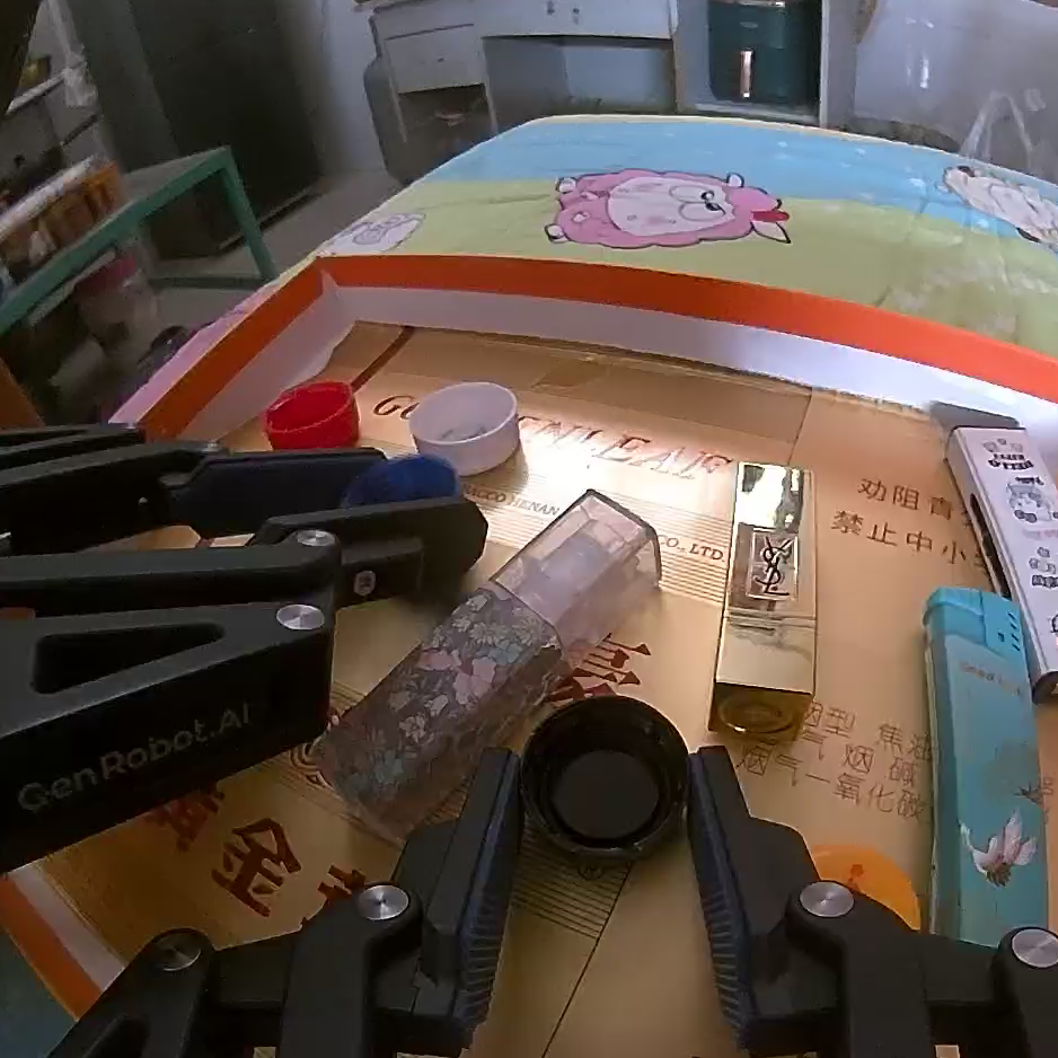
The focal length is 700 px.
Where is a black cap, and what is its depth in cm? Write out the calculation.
Location: (607, 787)
Edges: (604, 696), (604, 862)
Apparent size = 862 - 696 = 166 px
Real size ≈ 3.0 cm
Depth = focal length × real size / apparent size = 700 × 3.0 / 166 = 12.7 cm
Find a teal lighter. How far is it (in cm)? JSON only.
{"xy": [985, 765], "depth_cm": 11.1}
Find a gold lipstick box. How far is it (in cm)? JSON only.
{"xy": [770, 596], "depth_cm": 12.7}
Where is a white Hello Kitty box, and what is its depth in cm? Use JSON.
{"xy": [1041, 562], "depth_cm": 13.6}
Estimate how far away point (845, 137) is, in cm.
35.9
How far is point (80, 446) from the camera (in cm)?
12.2
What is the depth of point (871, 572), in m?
0.151
